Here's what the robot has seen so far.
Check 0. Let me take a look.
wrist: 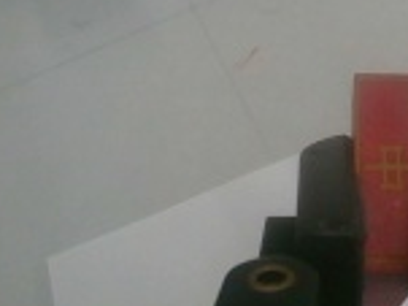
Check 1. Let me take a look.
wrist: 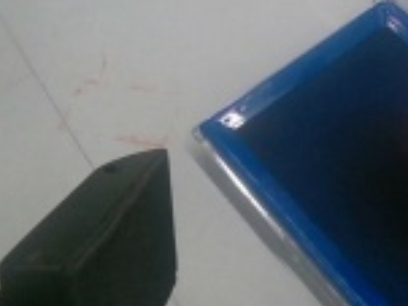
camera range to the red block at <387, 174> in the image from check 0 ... 4 inches.
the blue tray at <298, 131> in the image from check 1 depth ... 7 inches.
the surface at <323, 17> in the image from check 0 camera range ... 9 inches.
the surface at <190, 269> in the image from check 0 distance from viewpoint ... 8 inches.
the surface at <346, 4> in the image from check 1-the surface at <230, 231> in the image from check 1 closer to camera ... The surface at <230, 231> in the image from check 1.
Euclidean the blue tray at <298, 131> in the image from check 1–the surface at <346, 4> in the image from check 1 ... 3 inches.
